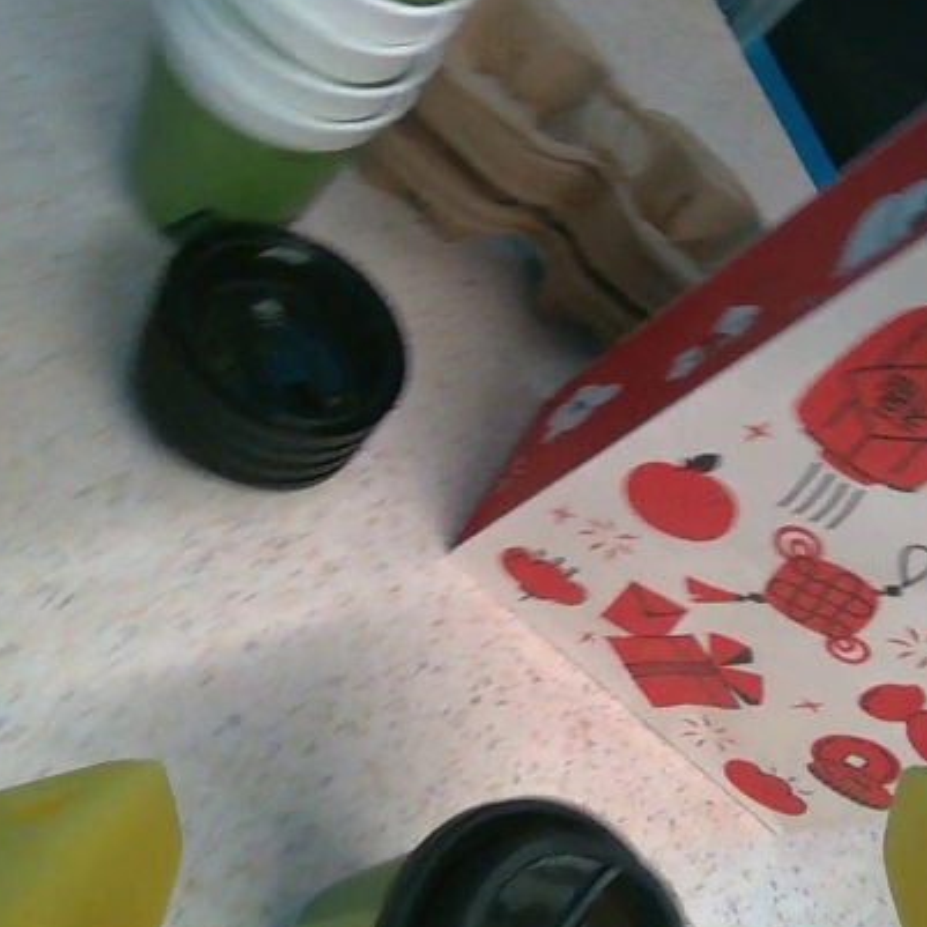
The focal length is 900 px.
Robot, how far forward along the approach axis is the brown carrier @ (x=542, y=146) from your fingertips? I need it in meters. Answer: 0.328
